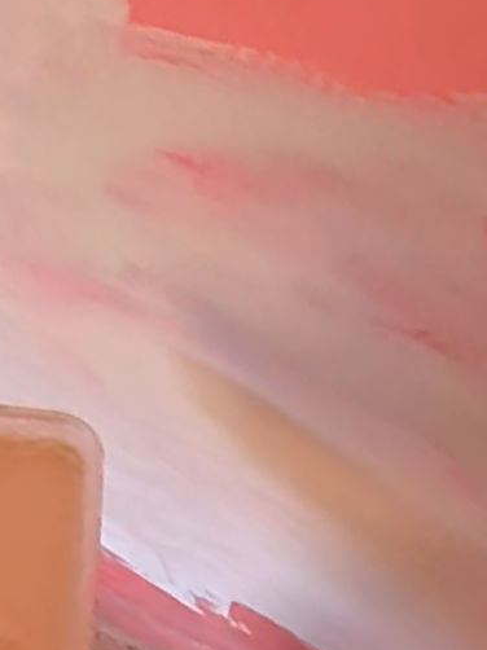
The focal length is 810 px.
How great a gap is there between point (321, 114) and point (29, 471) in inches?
10.04

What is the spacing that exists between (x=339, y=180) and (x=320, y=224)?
26mm

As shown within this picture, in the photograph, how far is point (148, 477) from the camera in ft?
2.263

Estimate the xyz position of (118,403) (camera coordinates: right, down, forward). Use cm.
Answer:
(-9.2, 5.8, 59.6)

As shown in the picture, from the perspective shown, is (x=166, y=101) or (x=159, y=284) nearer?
(x=166, y=101)

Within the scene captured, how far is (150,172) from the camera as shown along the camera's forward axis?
37.9 centimetres

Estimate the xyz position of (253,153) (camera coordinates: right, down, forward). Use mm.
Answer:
(3, -64, 337)

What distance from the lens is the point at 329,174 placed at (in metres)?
0.325

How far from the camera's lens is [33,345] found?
58.2 cm

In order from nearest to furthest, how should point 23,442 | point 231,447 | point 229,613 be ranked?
1. point 23,442
2. point 231,447
3. point 229,613

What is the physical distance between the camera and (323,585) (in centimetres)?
70.0

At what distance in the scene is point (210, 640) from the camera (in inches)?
46.68

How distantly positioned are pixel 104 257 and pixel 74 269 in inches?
1.30

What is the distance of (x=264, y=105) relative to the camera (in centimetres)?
31.5

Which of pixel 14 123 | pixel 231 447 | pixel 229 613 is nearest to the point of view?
pixel 14 123

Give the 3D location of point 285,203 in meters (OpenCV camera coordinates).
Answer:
(0.017, -0.047, 0.348)

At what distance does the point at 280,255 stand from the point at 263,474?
0.240 m

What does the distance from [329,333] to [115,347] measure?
0.175 m

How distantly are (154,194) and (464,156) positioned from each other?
15.3cm

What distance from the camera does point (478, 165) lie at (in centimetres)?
28.8

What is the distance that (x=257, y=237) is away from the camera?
0.372 metres

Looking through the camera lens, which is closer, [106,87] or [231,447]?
[106,87]

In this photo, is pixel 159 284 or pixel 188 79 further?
pixel 159 284
